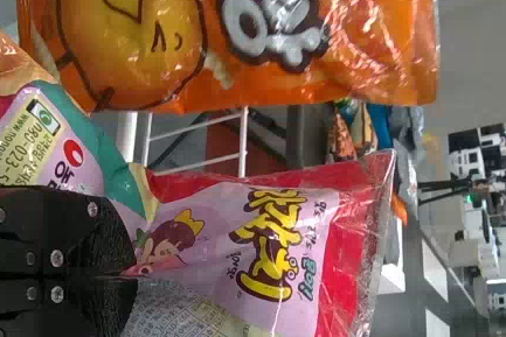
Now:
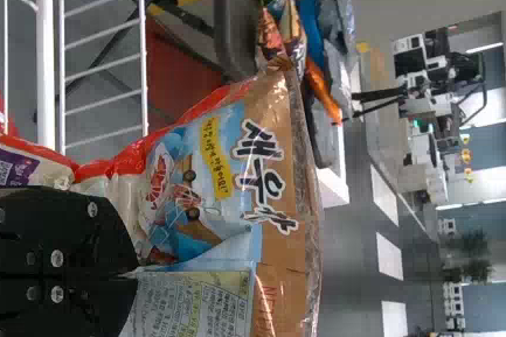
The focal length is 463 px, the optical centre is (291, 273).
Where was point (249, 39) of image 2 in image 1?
[321, 147]
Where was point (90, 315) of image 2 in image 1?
on the gripper
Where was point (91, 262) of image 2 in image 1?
on the gripper
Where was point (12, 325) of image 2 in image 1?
on the gripper
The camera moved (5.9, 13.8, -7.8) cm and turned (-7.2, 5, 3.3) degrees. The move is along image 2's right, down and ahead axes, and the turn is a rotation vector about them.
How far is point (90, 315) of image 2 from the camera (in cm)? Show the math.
In image 1: it moves with the camera, so can't triangulate
Depth by eye ~ 14.7 cm
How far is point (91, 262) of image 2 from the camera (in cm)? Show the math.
In image 1: it moves with the camera, so can't triangulate
Depth by eye ~ 14.8 cm
